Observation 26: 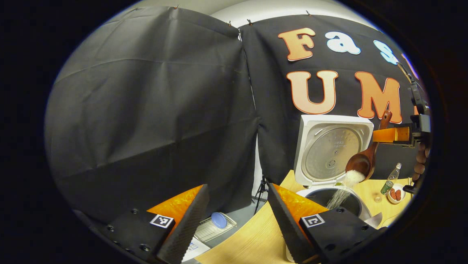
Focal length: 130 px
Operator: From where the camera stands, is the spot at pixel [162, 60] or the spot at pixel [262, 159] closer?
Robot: The spot at pixel [162, 60], by the look of it.
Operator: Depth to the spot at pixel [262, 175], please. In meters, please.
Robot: Estimated at 1.15 m.
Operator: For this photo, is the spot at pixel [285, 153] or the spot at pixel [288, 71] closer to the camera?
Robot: The spot at pixel [288, 71], it seems.
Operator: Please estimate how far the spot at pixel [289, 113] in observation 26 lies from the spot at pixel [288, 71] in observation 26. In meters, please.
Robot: About 0.34 m apart.
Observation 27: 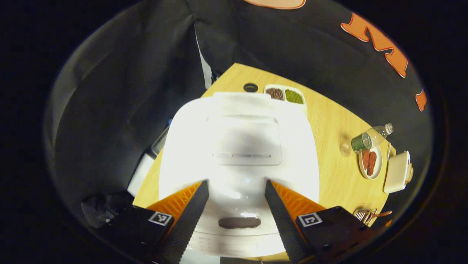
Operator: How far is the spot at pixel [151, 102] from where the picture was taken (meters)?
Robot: Around 0.63 m.
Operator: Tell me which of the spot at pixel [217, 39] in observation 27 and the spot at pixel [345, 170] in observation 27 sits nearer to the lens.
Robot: The spot at pixel [345, 170] in observation 27 is closer.
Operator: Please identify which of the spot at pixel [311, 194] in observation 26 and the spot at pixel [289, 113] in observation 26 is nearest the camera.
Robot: Going with the spot at pixel [311, 194] in observation 26.
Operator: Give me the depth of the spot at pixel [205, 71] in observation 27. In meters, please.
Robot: 0.92 m or so.
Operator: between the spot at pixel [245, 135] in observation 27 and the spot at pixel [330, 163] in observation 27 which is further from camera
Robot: Looks like the spot at pixel [330, 163] in observation 27.
